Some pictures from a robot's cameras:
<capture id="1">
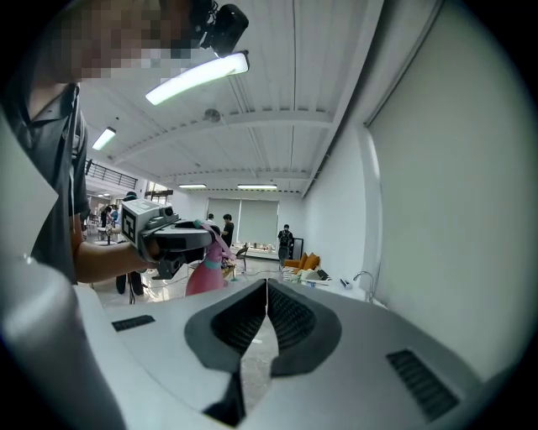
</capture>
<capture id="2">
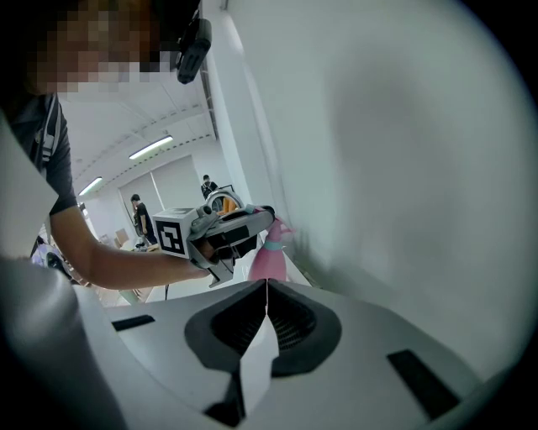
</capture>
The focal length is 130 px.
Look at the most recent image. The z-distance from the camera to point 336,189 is 0.3 m.
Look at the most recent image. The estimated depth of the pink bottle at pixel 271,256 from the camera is 0.2 m.
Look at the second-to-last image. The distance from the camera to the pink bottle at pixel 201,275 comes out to 0.2 m.
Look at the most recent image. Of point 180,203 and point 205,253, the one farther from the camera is point 180,203.
